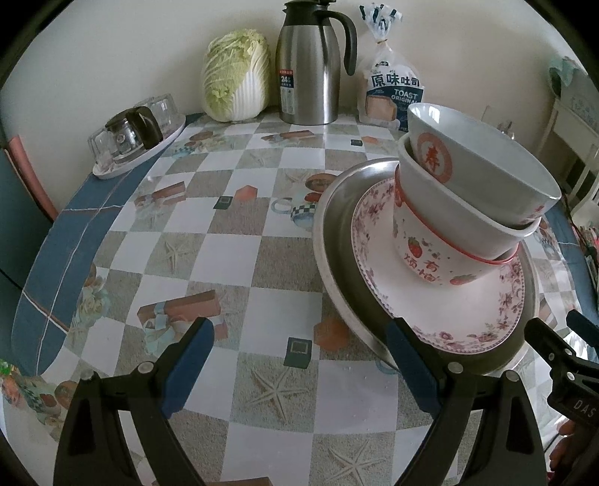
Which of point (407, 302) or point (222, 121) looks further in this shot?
point (222, 121)

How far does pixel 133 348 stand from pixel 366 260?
0.230m

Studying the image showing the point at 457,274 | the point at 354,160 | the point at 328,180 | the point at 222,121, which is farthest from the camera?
the point at 222,121

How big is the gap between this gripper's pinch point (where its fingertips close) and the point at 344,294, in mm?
32

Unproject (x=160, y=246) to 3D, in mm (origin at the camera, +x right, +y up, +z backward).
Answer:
(-164, 13, -237)

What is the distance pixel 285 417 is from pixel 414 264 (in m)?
0.151

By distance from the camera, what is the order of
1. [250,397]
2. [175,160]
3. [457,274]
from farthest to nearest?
[175,160] → [250,397] → [457,274]

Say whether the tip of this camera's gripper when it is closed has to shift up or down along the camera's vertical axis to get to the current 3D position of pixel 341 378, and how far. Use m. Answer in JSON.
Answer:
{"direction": "down", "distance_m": 0.060}

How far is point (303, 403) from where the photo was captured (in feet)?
0.489

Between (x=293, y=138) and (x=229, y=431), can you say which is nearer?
(x=229, y=431)

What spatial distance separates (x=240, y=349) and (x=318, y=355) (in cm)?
6.4

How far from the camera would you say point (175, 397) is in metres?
0.063

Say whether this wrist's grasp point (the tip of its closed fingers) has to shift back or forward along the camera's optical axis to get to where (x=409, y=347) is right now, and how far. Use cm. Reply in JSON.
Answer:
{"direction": "back", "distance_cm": 4.7}

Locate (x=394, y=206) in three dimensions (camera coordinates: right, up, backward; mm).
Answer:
(69, 36, -152)

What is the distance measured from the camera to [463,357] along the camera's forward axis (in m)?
0.108

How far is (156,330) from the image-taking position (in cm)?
18.0

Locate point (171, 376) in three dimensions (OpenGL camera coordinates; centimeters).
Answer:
(-4.5, -4.2, -6.4)

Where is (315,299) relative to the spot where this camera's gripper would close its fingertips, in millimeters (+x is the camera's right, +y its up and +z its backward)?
(15, -3, -69)

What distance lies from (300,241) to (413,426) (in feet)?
0.679

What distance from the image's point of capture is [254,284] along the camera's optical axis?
208 mm

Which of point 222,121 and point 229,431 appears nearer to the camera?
point 229,431

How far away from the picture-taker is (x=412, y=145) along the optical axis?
4.25 inches

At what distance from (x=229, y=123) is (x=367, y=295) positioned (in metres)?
0.464

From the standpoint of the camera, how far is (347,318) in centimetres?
12.9

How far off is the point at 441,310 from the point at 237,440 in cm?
18.9

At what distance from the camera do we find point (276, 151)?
1.105 ft

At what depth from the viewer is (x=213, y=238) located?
24.1 cm
